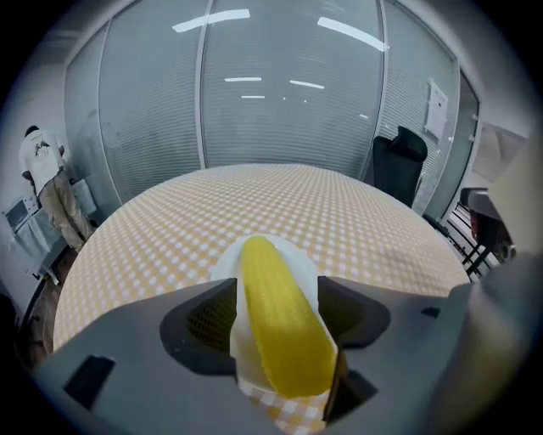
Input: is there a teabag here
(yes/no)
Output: No.
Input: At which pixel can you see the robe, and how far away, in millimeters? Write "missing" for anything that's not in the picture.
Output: missing
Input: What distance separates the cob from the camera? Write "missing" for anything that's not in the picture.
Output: ~57mm.
